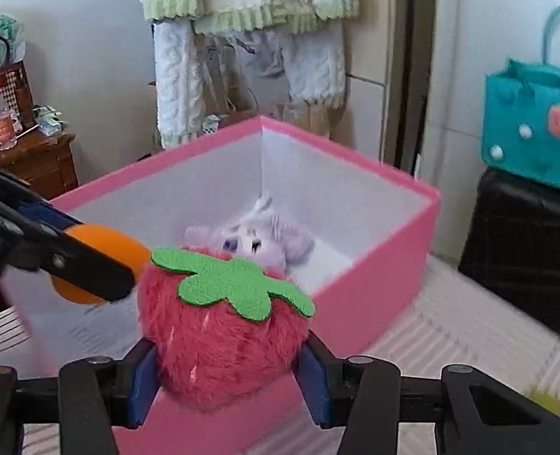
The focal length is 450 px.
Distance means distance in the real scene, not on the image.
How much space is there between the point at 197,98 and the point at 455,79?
24.84 inches

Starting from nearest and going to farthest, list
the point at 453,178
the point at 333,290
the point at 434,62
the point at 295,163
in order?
the point at 333,290 < the point at 295,163 < the point at 434,62 < the point at 453,178

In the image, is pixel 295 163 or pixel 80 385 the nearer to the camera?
pixel 80 385

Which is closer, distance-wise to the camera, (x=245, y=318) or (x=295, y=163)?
(x=245, y=318)

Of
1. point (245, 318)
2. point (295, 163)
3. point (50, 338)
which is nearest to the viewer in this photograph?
point (245, 318)

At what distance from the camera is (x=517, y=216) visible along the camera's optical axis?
837 mm

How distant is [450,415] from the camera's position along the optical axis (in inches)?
3.07

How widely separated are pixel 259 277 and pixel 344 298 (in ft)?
0.457

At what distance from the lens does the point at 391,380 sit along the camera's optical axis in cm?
9.1

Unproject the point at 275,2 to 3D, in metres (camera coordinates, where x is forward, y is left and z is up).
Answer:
(0.984, 0.000, 0.532)

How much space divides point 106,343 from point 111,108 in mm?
1353

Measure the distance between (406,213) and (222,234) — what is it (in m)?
0.159

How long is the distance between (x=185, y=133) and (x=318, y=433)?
914 millimetres

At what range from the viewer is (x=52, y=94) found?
4.350 ft

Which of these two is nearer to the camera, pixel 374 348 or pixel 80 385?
pixel 80 385

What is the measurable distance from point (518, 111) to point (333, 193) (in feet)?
1.940

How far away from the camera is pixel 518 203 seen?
2.702 ft

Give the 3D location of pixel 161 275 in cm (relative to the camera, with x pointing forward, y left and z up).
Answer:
(14.2, 3.8, -1.5)

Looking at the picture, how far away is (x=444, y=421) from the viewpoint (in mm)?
82

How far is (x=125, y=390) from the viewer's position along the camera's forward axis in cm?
9.5

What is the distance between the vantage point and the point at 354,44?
124.6 cm

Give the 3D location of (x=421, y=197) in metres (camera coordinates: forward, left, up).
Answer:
(0.341, -0.110, 0.024)

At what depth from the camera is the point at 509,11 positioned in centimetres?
84.0
